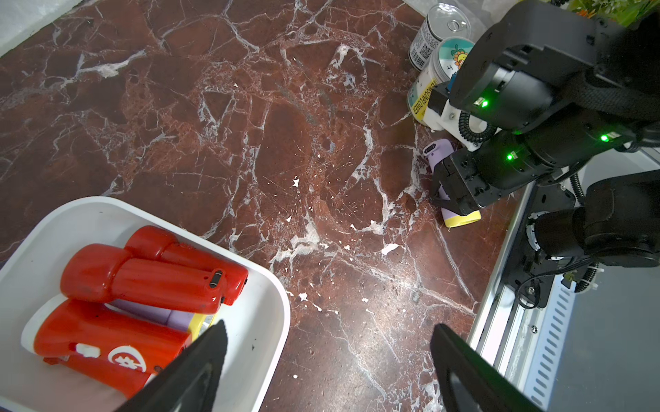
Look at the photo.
Query: How far do I shift left or right to line up with the shallow white plastic tray at pixel [67, 393]? (Unit: centimetres) Just the number. Use signs: + is left.
Result: 23
Query: How distant is the marble at pixel [225, 113] from the gripper fingertips? (Unit: centimetres) Just the number.
Result: 33
Query: How much more must the gripper move forward for its fingers to be level with the shallow white plastic tray at pixel [67, 393]? (Unit: centimetres) Just the number.
Result: 5
Query: What is the vertical displacement of the shallow white plastic tray at pixel [67, 393] from the gripper axis in the gripper's frame? (Unit: centimetres) Just the number. Positive means up.
Result: -14
